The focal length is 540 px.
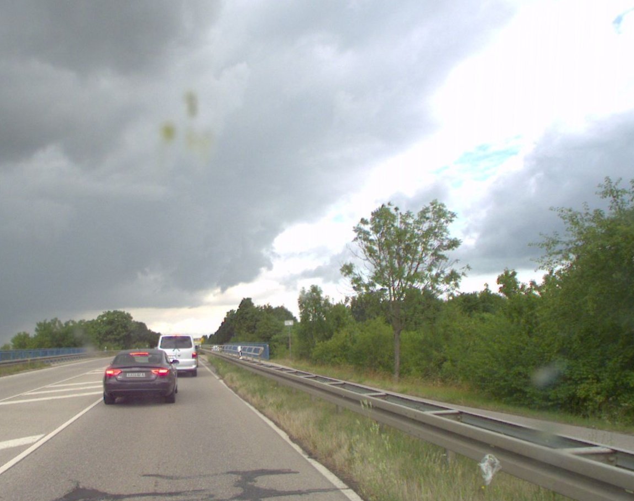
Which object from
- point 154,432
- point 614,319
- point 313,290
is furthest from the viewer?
point 313,290

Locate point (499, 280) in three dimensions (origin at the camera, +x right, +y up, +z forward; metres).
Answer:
(4.39, -0.88, 15.46)

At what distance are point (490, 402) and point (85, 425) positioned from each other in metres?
8.63

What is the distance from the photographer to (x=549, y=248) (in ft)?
35.6

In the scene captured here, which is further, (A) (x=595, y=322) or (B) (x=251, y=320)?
(B) (x=251, y=320)

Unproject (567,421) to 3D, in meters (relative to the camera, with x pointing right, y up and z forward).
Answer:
(4.22, -3.02, 10.49)

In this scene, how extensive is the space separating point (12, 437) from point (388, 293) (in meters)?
13.8

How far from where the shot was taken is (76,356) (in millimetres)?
45800

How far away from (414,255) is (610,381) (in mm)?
8364

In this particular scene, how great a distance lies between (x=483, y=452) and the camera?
4719 millimetres

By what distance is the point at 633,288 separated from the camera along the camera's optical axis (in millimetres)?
11032

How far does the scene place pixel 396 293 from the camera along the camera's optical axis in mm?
19499

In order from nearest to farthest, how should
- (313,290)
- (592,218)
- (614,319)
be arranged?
(592,218), (614,319), (313,290)

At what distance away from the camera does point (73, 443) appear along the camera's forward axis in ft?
23.8

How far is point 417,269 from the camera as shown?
20327 millimetres

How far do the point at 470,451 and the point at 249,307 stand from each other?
231ft

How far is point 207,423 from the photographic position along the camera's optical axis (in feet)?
30.8

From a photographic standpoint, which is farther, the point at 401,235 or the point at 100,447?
the point at 401,235

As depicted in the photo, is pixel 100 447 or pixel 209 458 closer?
pixel 209 458

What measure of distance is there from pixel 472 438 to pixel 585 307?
7918mm

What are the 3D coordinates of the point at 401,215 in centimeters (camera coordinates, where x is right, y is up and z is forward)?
(247, 104, 1932)

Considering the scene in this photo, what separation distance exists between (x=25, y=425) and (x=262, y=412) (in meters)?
4.81

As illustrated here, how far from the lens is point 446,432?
5.42m
